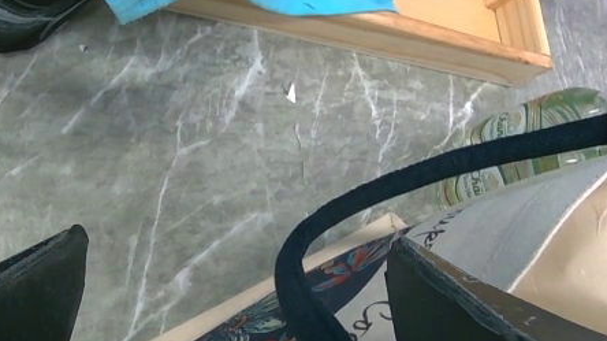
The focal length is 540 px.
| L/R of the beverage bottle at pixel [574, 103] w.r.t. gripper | Right. |
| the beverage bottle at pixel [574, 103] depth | 46.5cm. |
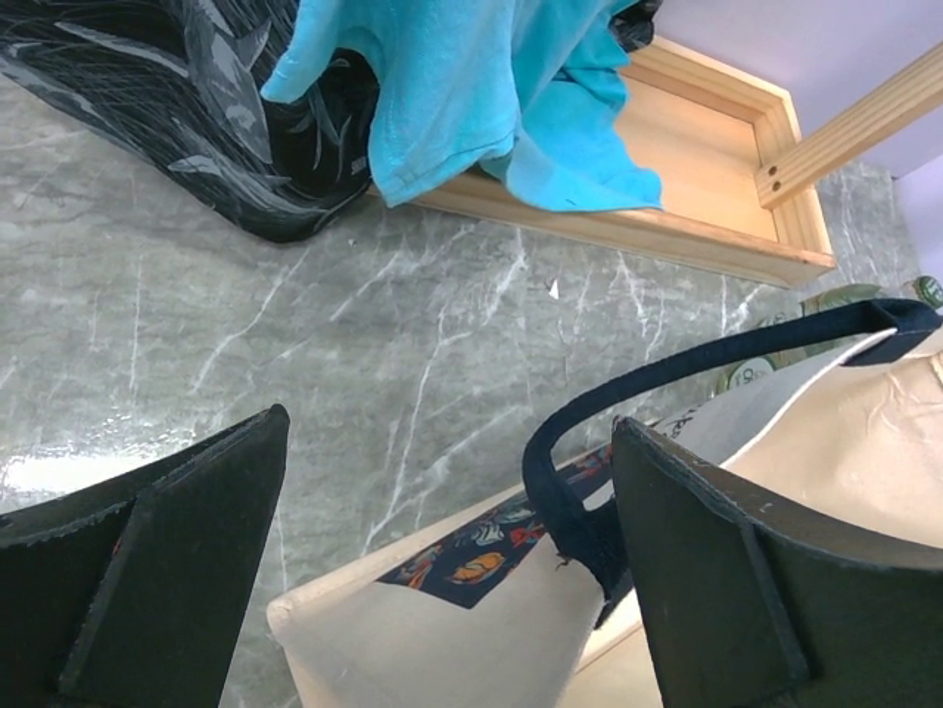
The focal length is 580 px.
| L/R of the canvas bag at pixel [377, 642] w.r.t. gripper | Left. |
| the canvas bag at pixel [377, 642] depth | 24.6cm. |
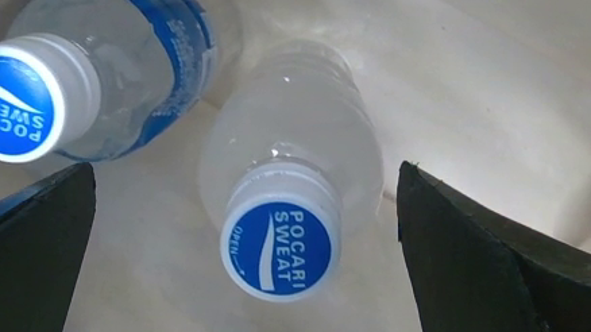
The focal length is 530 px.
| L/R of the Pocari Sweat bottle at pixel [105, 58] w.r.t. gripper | Left. |
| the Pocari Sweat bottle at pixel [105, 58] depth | 15.2cm. |
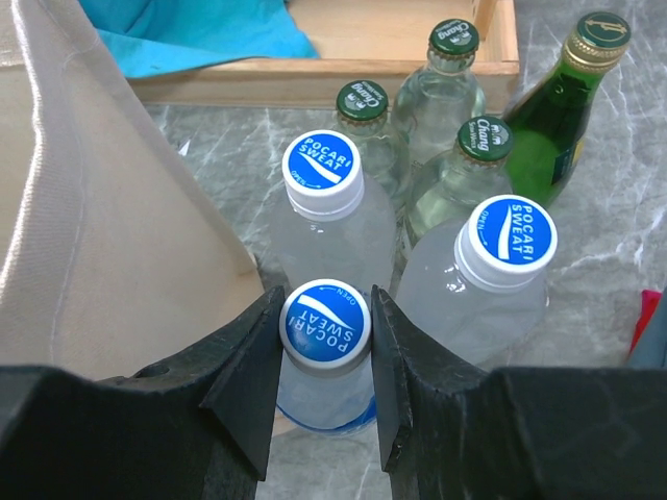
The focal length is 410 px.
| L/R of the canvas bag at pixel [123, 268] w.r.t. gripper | Left. |
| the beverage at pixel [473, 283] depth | 15.0cm. |
